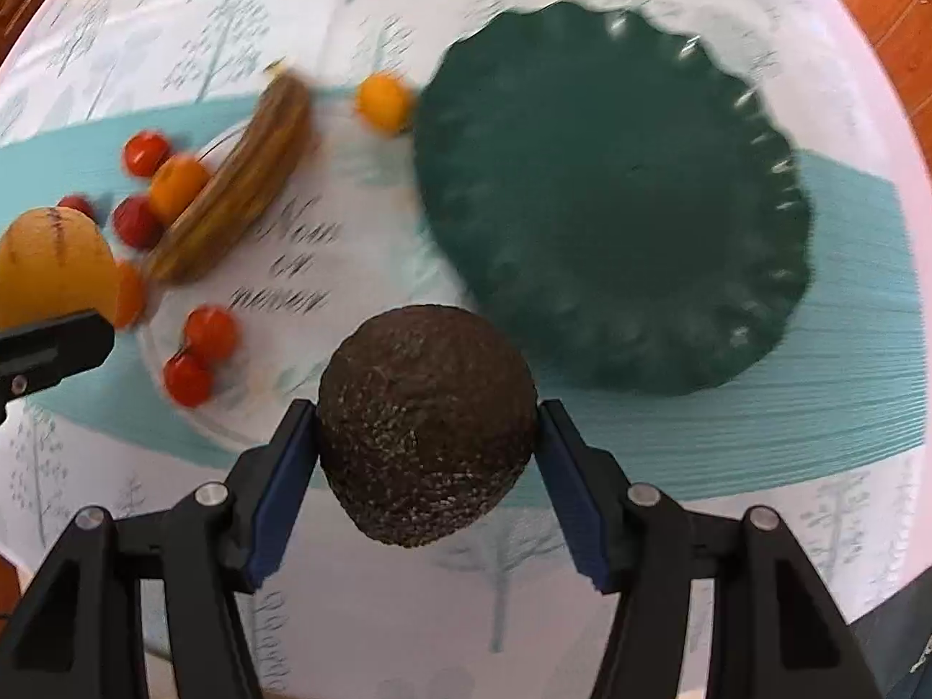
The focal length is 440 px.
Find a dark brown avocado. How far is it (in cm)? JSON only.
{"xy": [428, 423], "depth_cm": 9.4}
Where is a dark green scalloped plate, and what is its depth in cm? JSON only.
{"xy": [611, 199], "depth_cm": 21.6}
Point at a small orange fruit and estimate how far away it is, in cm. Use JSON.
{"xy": [383, 103], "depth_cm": 21.9}
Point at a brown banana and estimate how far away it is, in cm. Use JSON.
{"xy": [244, 185], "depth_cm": 20.6}
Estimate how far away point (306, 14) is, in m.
0.28
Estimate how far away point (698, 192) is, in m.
0.21
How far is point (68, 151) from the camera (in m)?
0.27
